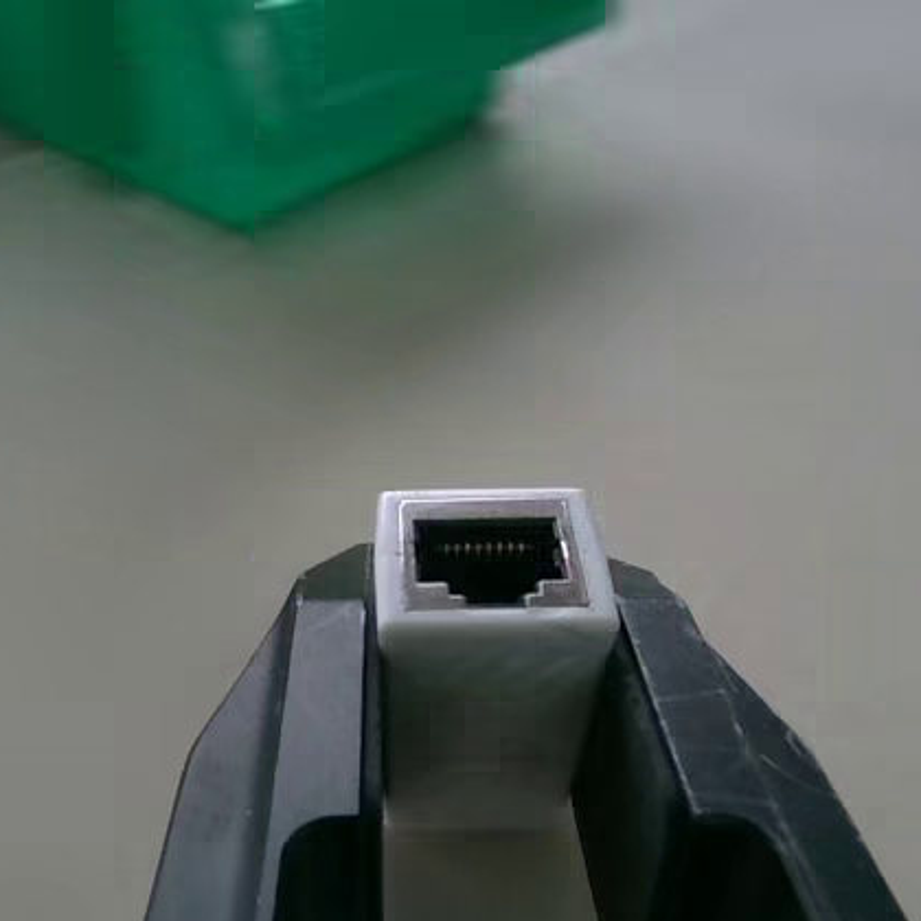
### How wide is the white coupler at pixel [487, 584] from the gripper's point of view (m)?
about 0.019 m

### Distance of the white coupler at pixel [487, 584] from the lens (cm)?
about 8.3 cm

